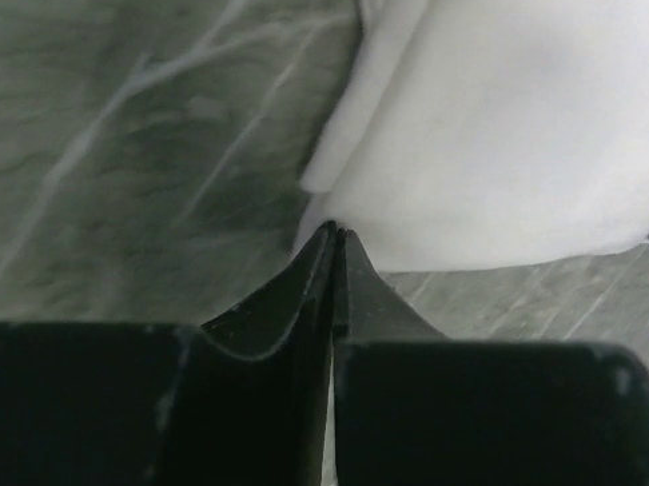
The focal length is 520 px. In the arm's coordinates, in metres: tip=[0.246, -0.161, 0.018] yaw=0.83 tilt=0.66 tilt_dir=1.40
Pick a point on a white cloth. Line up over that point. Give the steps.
White cloth: pixel (568, 76)
Where the gripper would land: (330, 232)
Offset right in the image ≈ 0.088 m
Offset up in the image ≈ 0.031 m
Image right, in the arm's axes = (cos(yaw), sin(yaw)) = (cos(0.83), sin(0.83)) = (0.675, 0.738)
Image up, in the arm's axes = (-sin(yaw), cos(yaw)) = (-0.738, 0.675)
Move = offset right × image right + offset up × image up = 0.088 × (0.675, 0.738) + 0.031 × (-0.738, 0.675) = (0.037, 0.086) m
New position = tip + move = (0.246, -0.161) + (0.037, 0.086) = (0.283, -0.075) m
Length of the move = √(0.037² + 0.086²) = 0.094 m
Lined up already (within 0.02 m)? 0.094 ≥ 0.02, so no
